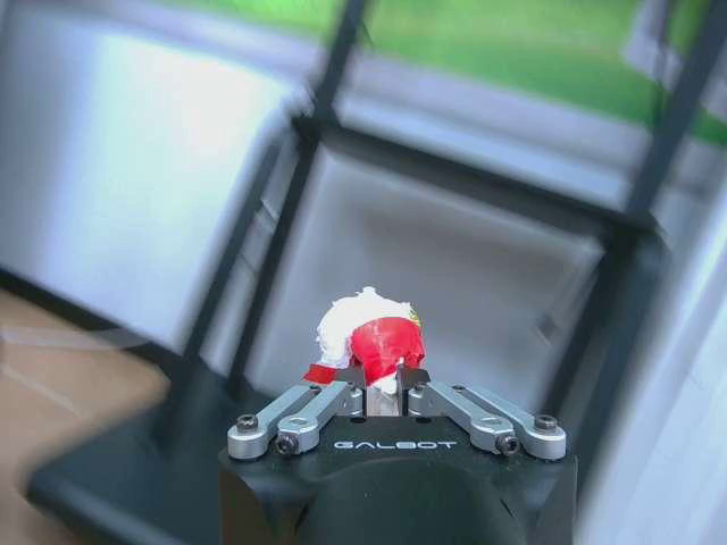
Query: Between pixel (57,207) and pixel (599,511), what's closest to the camera? Reply in plain English.
Result: The nearer to the camera, of pixel (57,207) and pixel (599,511), is pixel (599,511).
Query: Looking at this photo, what's the depth of pixel (147,109)? Round it. Reply in plain English.
Result: From the lens, pixel (147,109) is about 0.98 m away.
Query: Which of pixel (183,454) and pixel (428,216) is at the greater distance from the camera? Reply in plain English.
Result: From the camera's viewpoint, the farther of pixel (183,454) and pixel (428,216) is pixel (428,216).
Query: How far from the camera would you say pixel (662,26) is? Round it. Reply in plain English.
Result: As far as I can tell, pixel (662,26) is 0.71 m from the camera.
Query: What distance is pixel (581,93) from the camera at? Round it. Reply in plain English.
Result: The distance between the lens and pixel (581,93) is 0.75 m.
Query: Checking: how far is pixel (57,207) from pixel (599,511)? Round it. Reply in plain English.
Result: Going straight from pixel (57,207) to pixel (599,511) covers 1.27 m.
Query: I want to know how far pixel (183,454) is from pixel (581,93). Round it. Reply in plain English.
Result: The Euclidean distance from pixel (183,454) to pixel (581,93) measures 0.85 m.
